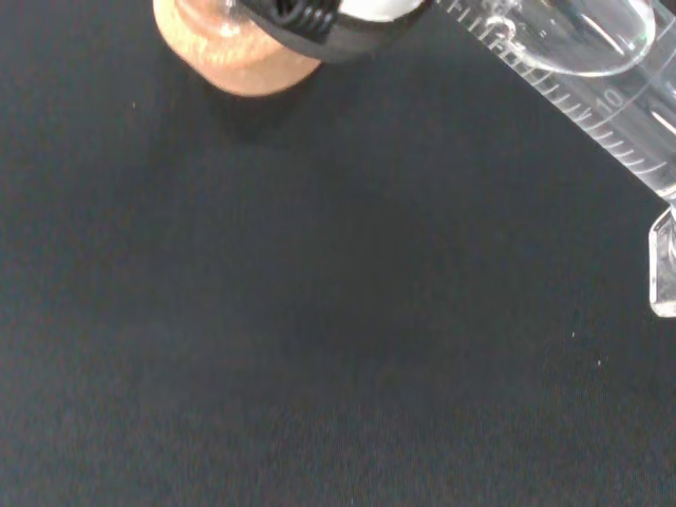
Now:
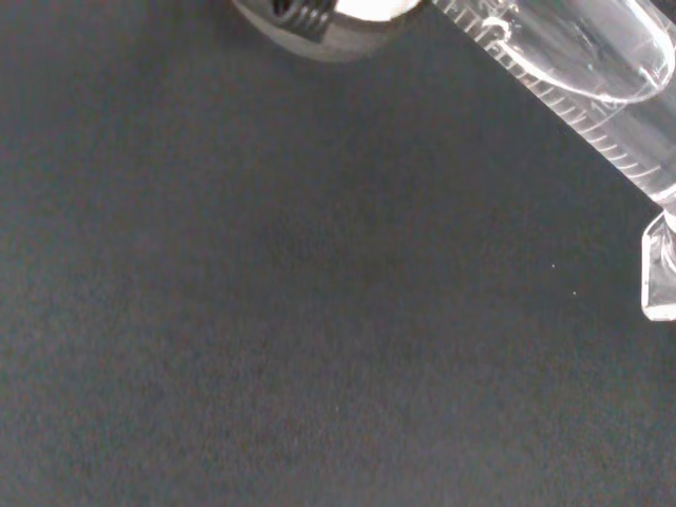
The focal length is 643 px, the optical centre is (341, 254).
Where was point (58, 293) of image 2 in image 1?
[71, 387]
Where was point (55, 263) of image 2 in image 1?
[69, 357]
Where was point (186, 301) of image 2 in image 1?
[195, 390]
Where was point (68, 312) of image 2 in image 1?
[79, 406]
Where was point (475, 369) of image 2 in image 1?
[499, 451]
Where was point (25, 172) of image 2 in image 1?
[46, 269]
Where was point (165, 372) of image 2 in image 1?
[173, 467]
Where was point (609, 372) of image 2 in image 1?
[646, 449]
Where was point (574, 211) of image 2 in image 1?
[588, 276]
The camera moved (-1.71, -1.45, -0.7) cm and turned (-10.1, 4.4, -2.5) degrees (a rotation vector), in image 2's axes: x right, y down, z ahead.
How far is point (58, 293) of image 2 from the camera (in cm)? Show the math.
Same point in image 1: (71, 387)
Lens distortion: small
With the camera's turn undone = (71, 387) rotated by (10.1, -4.4, 2.5) degrees = (13, 261)
Shift in x = 13 - 58 = -45 px
Pixels from centre = 13 - 341 = -328 px
Depth = (focal length * move right - pixels from centre * move ahead) / shift = (643 * (-1.71) - (-328) * (-0.7)) / (-45) = (-1099.53 - 229.6) / (-45) = -1329.13 / (-45) = 29.5 cm
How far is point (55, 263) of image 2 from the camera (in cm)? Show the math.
Same point in image 1: (69, 357)
Lens distortion: small
With the camera's turn undone = (69, 357) rotated by (10.1, -4.4, 2.5) degrees = (10, 231)
Shift in x = 10 - 55 = -45 px
Pixels from centre = 10 - 341 = -331 px
Depth = (focal length * move right - pixels from centre * move ahead) / shift = (643 * (-1.71) - (-331) * (-0.7)) / (-45) = (-1099.53 - 231.7) / (-45) = -1331.23 / (-45) = 29.6 cm
